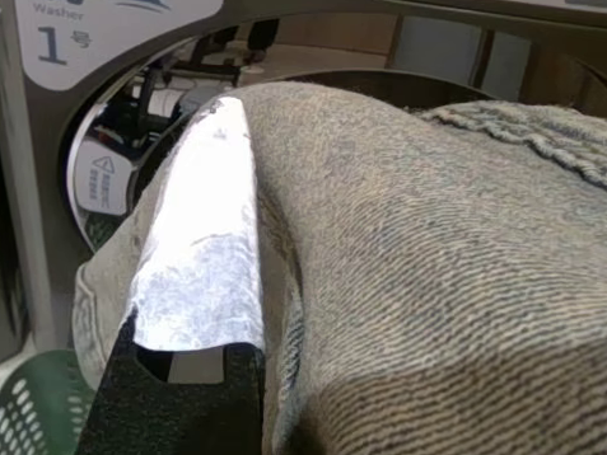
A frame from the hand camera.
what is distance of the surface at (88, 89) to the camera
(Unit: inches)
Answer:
about 25.4 inches
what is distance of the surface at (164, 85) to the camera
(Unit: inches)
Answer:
about 25.3 inches
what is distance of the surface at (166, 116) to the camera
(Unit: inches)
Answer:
about 26.4 inches
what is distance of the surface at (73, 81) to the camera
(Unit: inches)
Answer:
about 25.2 inches
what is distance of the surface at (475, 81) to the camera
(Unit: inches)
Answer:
about 24.9 inches
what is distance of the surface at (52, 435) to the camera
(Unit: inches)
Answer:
about 40.2 inches
